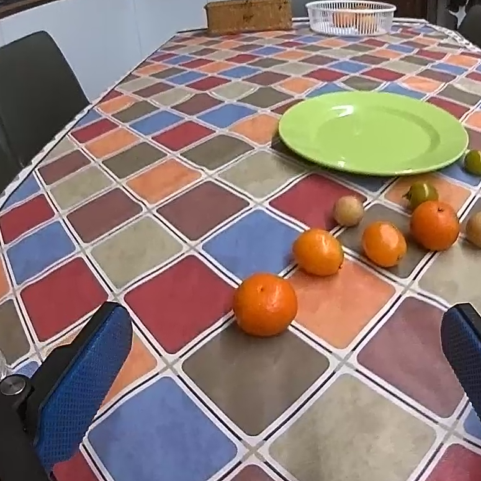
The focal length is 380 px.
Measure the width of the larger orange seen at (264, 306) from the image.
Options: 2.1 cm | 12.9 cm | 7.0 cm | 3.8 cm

3.8 cm

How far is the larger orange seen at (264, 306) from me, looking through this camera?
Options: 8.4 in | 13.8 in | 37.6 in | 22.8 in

8.4 in

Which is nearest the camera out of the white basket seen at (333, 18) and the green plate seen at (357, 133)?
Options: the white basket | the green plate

the green plate

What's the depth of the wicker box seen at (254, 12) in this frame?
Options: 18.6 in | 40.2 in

40.2 in

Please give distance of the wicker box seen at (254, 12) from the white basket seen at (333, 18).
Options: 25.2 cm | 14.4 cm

25.2 cm

